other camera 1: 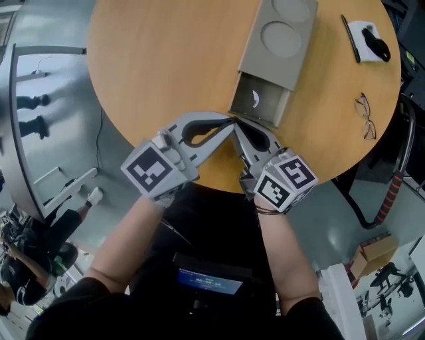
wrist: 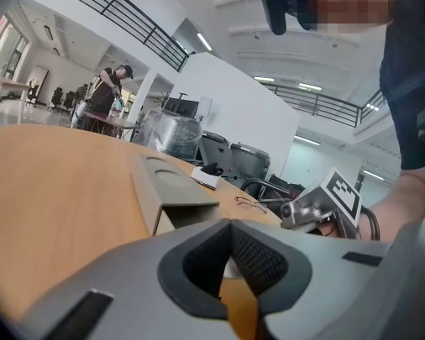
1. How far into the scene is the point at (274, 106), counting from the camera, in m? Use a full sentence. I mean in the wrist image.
Measured from the camera, the point at (274, 106) is 2.62 m away.
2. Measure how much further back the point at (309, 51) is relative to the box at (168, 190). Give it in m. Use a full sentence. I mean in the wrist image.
The additional distance from the camera to the point at (309, 51), beyond the box at (168, 190), is 2.75 m.
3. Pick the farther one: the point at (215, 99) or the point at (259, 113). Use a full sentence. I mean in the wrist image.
Checking the point at (215, 99) against the point at (259, 113), the farther from the camera turns out to be the point at (215, 99).
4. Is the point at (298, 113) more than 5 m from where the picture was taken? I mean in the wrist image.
Nope.
